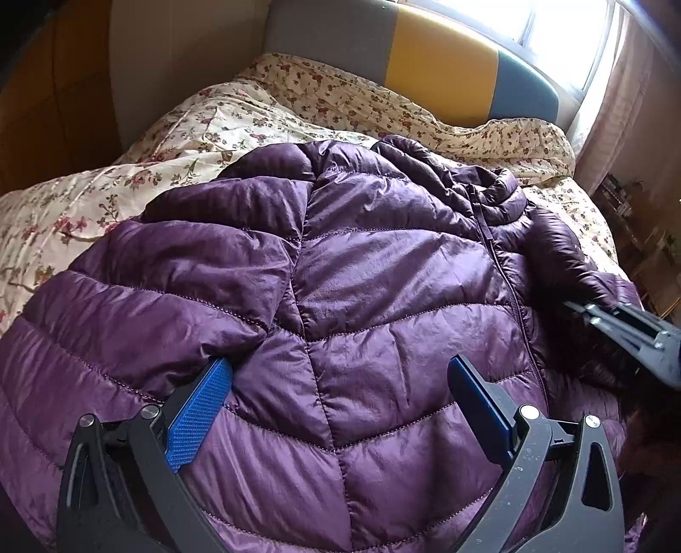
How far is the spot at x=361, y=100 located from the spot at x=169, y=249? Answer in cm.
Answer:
72.0
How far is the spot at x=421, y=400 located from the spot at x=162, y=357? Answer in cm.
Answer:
11.4
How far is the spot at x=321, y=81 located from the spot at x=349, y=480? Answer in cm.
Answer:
82.3
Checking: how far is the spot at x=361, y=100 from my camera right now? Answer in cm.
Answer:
60.9
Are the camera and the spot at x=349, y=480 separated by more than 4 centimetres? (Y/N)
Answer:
Y
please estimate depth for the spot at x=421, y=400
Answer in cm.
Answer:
11.0
